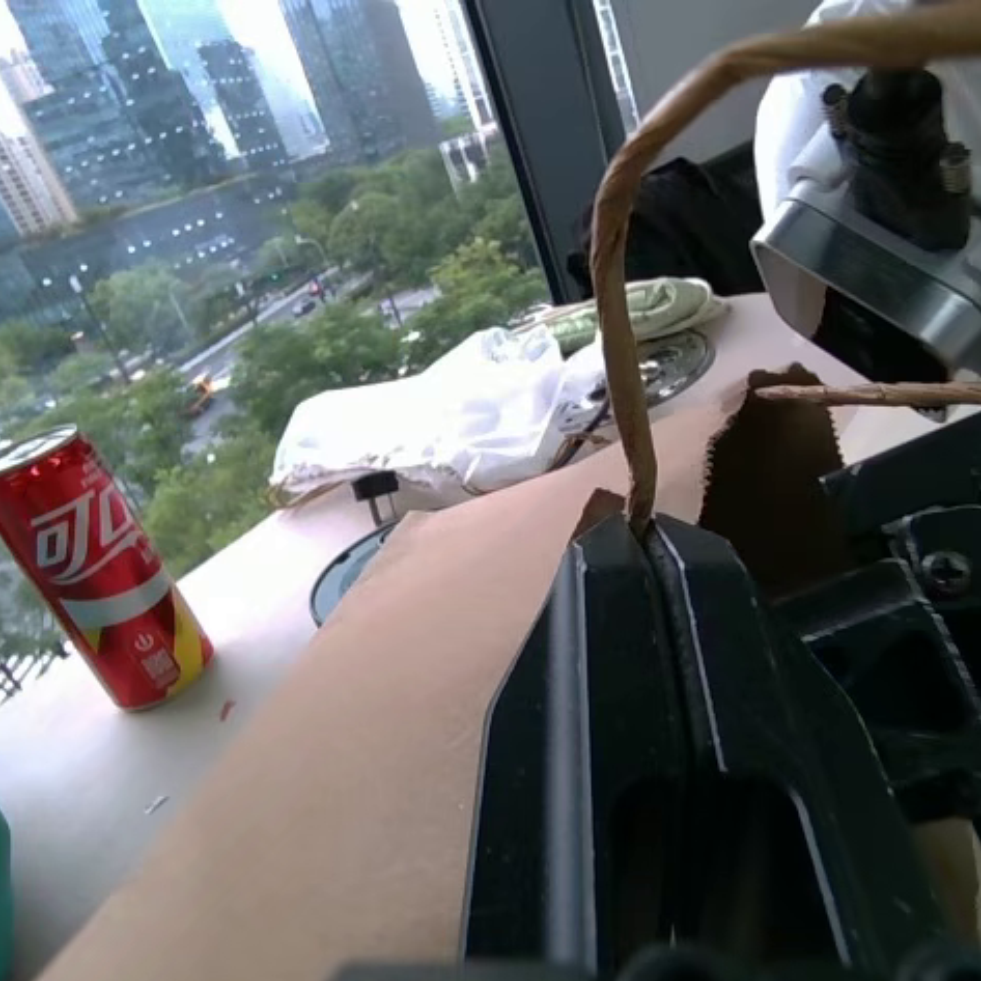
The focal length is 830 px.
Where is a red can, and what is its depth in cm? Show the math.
Location: (90, 567)
Edges: (14, 447), (184, 690)
Size in the image = sqrt((184 - 14)^2 + (690 - 447)^2) = 297 px
Physical size ≈ 15.3 cm
Distance = focal length * physical size / size in the image = 830 * 15.3 / 297 = 42.8 cm
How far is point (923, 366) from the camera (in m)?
0.139
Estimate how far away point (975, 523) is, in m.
0.112
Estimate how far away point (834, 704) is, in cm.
6.7
